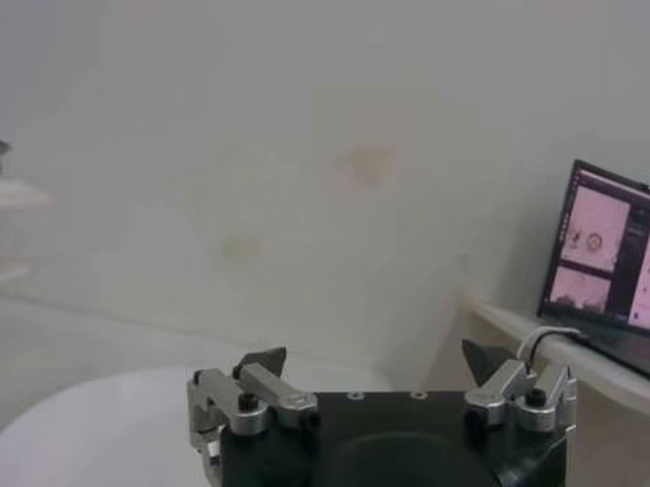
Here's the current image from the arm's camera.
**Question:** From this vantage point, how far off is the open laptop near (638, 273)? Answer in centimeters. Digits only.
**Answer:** 68.8

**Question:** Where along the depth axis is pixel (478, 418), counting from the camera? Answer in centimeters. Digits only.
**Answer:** 14.8

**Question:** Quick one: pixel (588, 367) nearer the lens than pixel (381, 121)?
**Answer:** yep

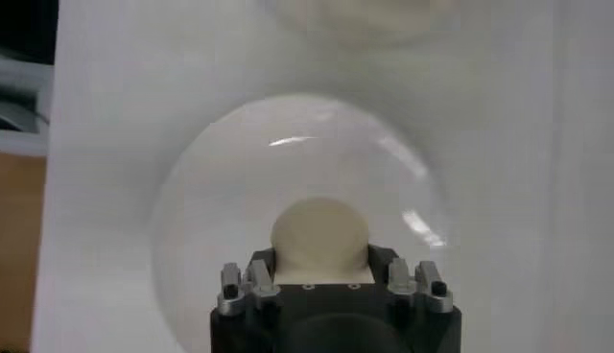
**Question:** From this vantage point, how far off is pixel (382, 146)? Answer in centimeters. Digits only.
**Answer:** 35.4

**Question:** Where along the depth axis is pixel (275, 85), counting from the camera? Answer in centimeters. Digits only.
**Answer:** 34.9

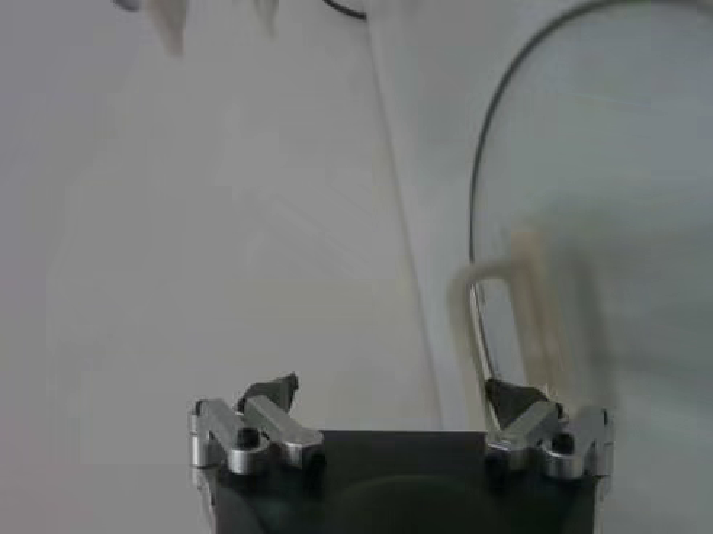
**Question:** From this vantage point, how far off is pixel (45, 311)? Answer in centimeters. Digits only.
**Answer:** 56.5

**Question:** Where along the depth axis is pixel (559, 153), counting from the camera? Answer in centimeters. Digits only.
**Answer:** 26.1

